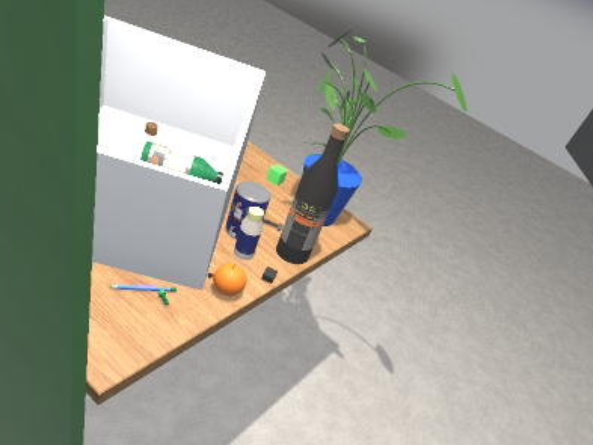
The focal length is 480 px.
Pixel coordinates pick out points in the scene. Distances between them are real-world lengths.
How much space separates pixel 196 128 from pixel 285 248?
1.681ft

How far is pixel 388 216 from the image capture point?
111.74 inches

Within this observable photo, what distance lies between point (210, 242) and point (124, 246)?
0.151 metres

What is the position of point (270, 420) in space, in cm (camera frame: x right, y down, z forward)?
(-8.5, 64.4, 149.3)

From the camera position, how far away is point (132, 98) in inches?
51.05

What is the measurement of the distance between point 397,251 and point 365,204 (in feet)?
1.393

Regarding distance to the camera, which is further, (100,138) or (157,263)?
(100,138)

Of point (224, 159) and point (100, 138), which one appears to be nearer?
point (100, 138)

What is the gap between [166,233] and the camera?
802 mm

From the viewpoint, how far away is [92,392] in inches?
25.86

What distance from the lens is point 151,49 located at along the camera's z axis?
1.226m

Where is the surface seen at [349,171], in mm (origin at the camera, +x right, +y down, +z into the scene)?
(126, -120, 1160)

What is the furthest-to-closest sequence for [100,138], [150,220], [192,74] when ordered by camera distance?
[192,74] → [100,138] → [150,220]

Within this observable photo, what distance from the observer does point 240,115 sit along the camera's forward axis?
1.305 meters

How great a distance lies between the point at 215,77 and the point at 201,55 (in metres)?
0.060

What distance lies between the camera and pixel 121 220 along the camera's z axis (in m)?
0.794

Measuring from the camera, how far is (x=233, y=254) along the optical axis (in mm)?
982
